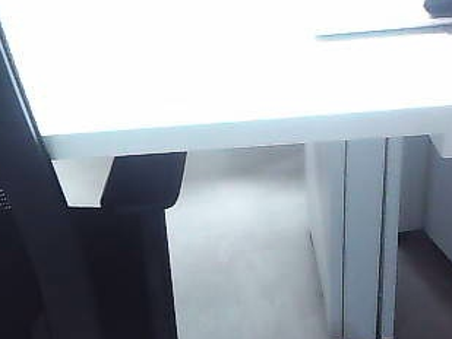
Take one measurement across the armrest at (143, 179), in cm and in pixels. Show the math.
Actual size ≈ 7.8 cm
Opposite edges: (107, 179), (181, 181)
Apparent size = √((181 − 107)² + (181 − 179)²) = 74 px
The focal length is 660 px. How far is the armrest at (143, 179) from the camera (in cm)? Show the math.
Depth = focal length × actual size ÷ apparent size = 660 × 7.8 ÷ 74 = 69.6 cm
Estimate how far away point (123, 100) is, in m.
0.587
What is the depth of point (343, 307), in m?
1.273
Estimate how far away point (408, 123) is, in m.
0.510
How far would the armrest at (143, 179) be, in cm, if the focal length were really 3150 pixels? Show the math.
Depth = focal length × actual size ÷ apparent size = 3150 × 7.8 ÷ 74 = 332.0 cm
